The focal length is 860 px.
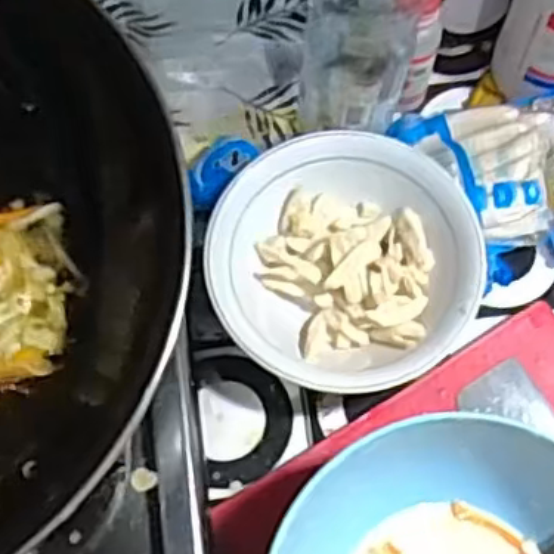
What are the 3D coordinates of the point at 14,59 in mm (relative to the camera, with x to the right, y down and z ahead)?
(-160, -132, 547)

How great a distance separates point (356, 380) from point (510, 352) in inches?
4.13

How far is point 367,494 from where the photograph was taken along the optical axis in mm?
476

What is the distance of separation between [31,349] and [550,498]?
0.286m

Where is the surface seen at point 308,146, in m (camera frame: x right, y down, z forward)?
(0.020, -0.084, 0.564)

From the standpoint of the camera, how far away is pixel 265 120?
62.6cm

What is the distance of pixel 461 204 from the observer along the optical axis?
0.536m

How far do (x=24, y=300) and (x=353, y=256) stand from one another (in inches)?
8.48

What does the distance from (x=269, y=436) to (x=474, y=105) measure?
0.920 feet

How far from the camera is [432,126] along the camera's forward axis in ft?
1.833

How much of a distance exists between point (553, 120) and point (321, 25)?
0.176m

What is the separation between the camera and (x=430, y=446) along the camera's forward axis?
1.524ft

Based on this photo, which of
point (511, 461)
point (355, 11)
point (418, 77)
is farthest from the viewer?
point (418, 77)

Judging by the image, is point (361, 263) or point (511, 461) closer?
point (511, 461)

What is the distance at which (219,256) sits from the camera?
53.8 centimetres

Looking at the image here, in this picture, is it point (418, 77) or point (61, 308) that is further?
point (418, 77)

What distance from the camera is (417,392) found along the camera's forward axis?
21.41 inches

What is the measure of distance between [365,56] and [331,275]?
5.28 inches

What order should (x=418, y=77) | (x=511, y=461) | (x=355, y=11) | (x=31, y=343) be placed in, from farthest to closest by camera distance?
(x=418, y=77) → (x=355, y=11) → (x=511, y=461) → (x=31, y=343)

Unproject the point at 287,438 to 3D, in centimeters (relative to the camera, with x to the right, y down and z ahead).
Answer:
(0.7, 10.3, 54.8)

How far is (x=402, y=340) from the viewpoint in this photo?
0.525 meters

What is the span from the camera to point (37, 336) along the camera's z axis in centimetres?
40.5

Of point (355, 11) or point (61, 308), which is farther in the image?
point (355, 11)
